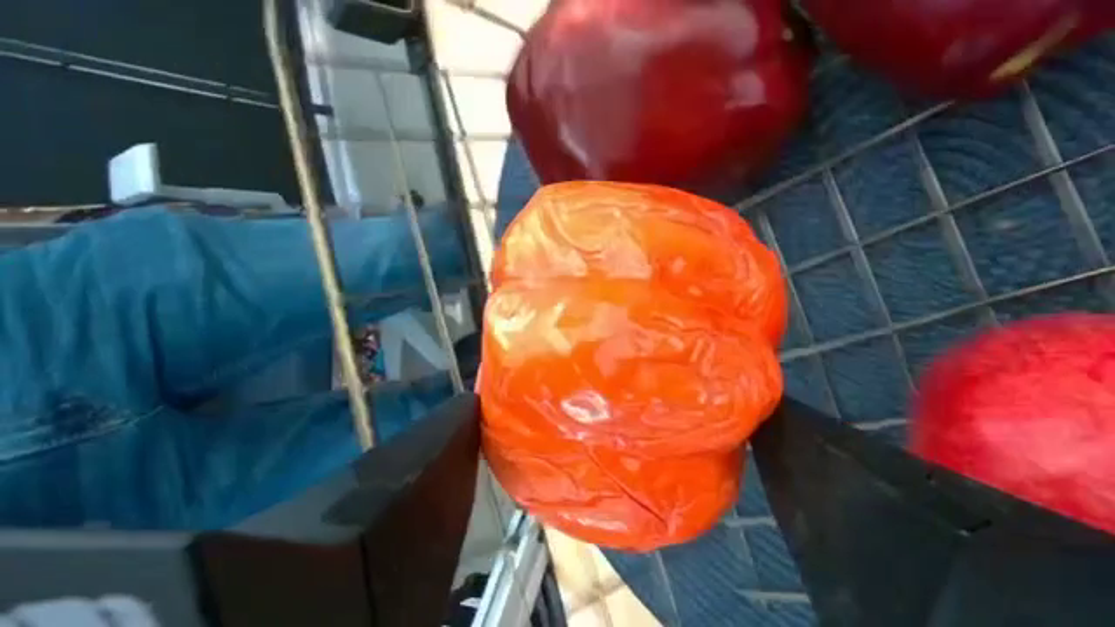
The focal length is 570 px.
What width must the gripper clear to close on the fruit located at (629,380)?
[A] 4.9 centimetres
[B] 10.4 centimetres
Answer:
A
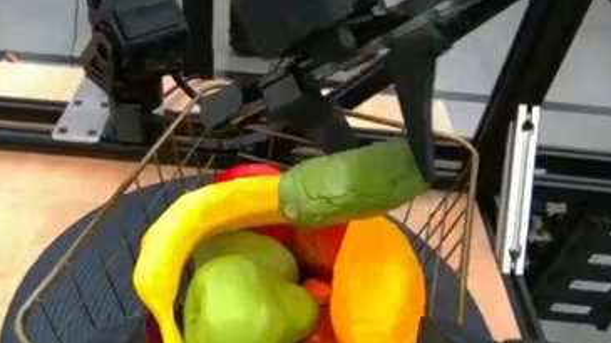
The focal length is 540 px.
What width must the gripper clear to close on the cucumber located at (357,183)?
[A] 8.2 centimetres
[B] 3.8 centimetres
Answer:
B
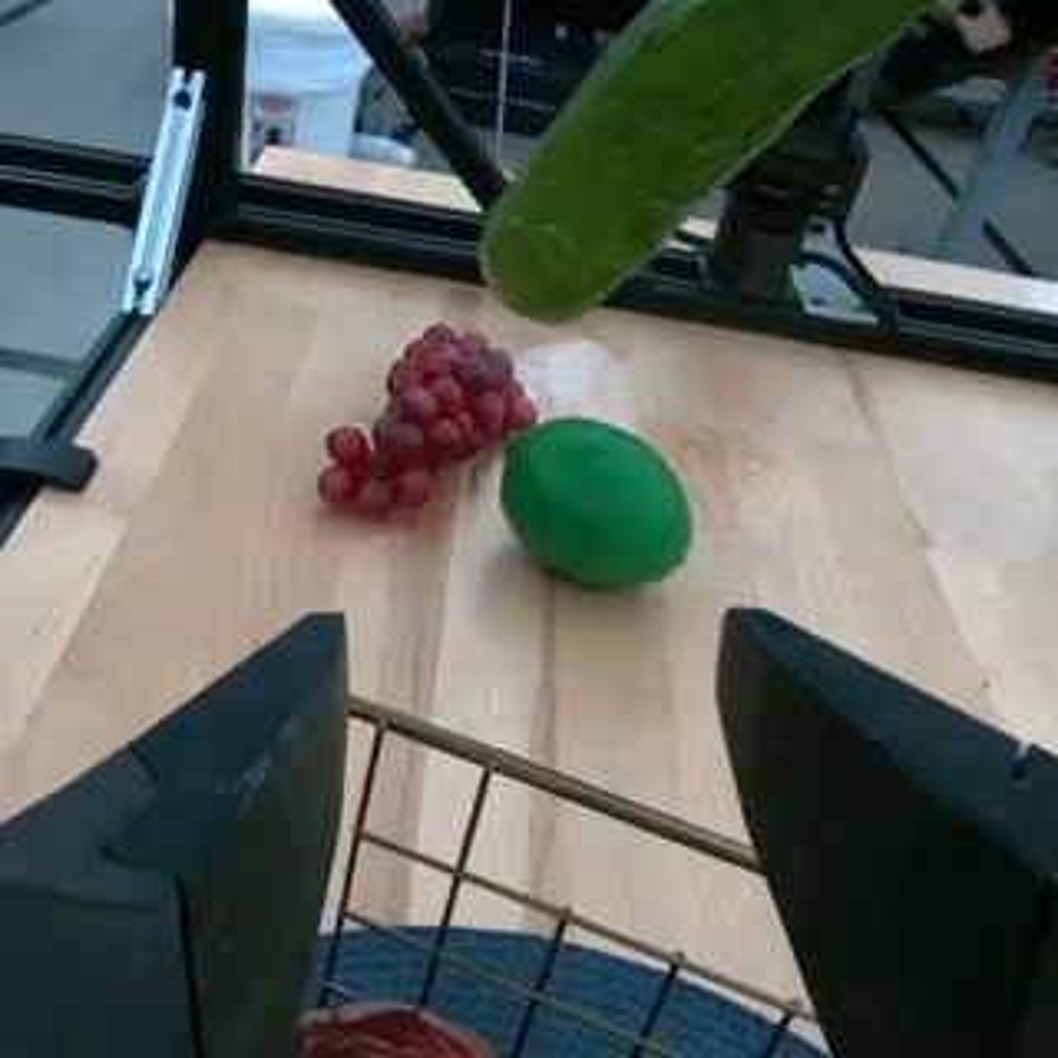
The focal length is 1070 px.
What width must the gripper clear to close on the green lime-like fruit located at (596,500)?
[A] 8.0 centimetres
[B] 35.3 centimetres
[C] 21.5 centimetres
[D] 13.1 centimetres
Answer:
A
